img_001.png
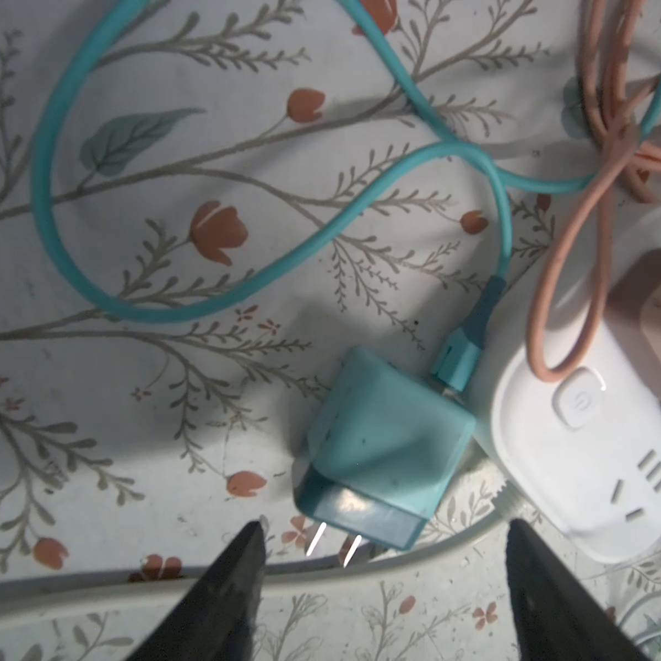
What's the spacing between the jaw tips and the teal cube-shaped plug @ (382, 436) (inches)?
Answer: 1.0 inches
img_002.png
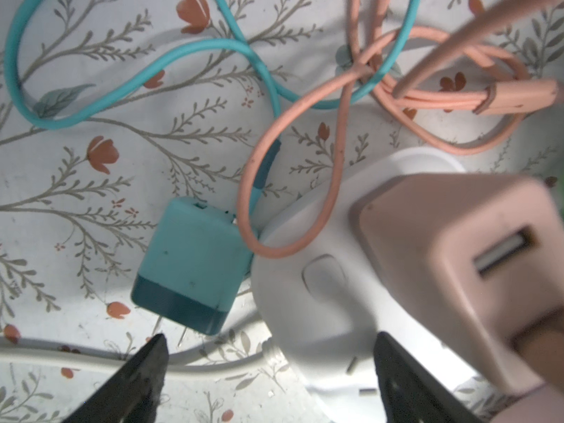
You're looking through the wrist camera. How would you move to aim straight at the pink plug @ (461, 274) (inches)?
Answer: right by 1.5 inches; up by 2.2 inches
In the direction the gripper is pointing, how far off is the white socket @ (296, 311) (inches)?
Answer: 0.3 inches
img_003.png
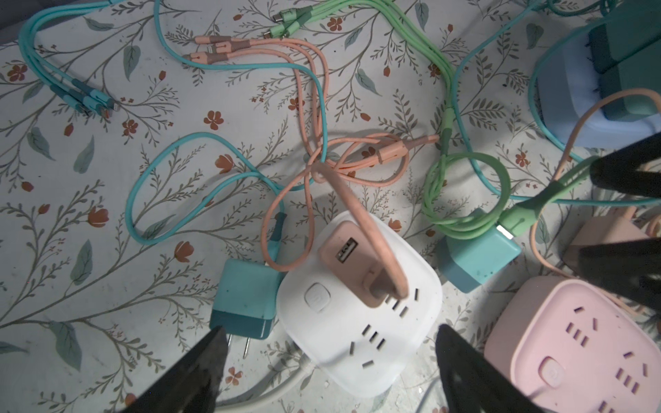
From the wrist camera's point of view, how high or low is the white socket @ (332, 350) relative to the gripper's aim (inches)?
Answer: down by 2.3 inches
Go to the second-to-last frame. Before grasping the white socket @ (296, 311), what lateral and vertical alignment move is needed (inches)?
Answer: right by 0.5 inches; up by 0.4 inches
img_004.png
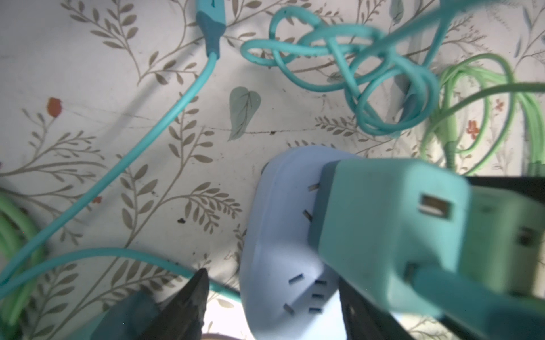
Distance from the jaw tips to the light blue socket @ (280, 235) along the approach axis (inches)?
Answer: 0.2 inches
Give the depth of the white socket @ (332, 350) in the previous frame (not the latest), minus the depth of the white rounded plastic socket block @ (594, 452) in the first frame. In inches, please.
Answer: 1.3 inches
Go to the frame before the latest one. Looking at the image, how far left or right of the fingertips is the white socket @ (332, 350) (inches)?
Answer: right by 0.1 inches
